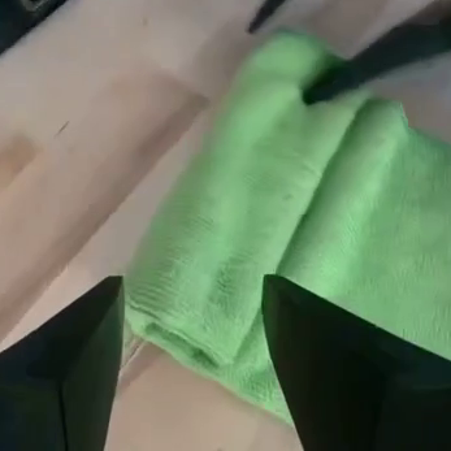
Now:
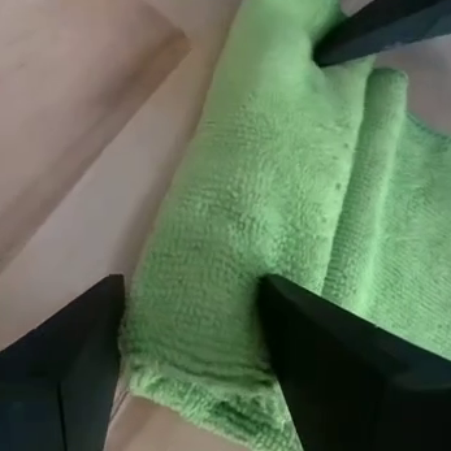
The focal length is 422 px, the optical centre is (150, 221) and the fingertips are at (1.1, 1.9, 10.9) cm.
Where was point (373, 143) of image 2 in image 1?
[348, 165]
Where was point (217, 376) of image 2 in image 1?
[191, 331]
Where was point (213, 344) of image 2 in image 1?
[185, 308]
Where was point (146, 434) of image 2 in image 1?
[153, 369]
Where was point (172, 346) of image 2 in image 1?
[158, 306]
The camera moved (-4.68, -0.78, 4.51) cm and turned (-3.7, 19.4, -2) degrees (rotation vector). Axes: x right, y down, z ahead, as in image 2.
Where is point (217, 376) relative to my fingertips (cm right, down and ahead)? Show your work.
Match in image 1: (191, 331)
Lens distortion: small
Corrected for the turn = (191, 331) rotated by (3.7, -19.4, 2) degrees = (43, 303)
Shift in x = 43 − 217 = -174 px
Pixels from centre = 43 − 150 = -107 px
Depth = (focal length × move right − pixels from centre × move ahead) / shift = (422 × (-4.68) − (-107) × 4.51) / (-174) = (-1974.96 − (-482.57)) / (-174) = -1492.39 / (-174) = 8.6 cm
Right of the camera = (x − centre x) × depth / focal length = (217 − 150) × 8.6 / 422 = 1.4 cm
Down from the camera = (y − centre y) × depth / focal length = (376 − 221) × 8.6 / 422 = 3.2 cm
From the fingertips = (right, down, depth) − fingertips = (1.4, 3.2, 8.6) − (1.1, 1.9, 10.9) = (0.3, 1.3, -2.3) cm
Between the fingers? maybe
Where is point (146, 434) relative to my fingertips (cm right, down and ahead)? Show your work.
Match in image 1: (153, 369)
Lens distortion: small
Corrected for the turn = (153, 369) rotated by (3.7, -19.4, 2) degrees = (1, 344)
Shift in x = 1 − 146 = -145 px
Pixels from centre = 1 − 150 = -149 px
Depth = (focal length × move right − pixels from centre × move ahead) / shift = (422 × (-4.68) − (-149) × 4.51) / (-145) = (-1974.96 − (-671.99)) / (-145) = -1302.97 / (-145) = 9.0 cm
Right of the camera = (x − centre x) × depth / focal length = (146 − 150) × 9.0 / 422 = -0.1 cm
Down from the camera = (y − centre y) × depth / focal length = (434 − 221) × 9.0 / 422 = 4.5 cm
From the fingertips = (right, down, depth) − fingertips = (-0.1, 4.5, 9.0) − (1.1, 1.9, 10.9) = (-1.2, 2.6, -1.9) cm
Between the fingers? no
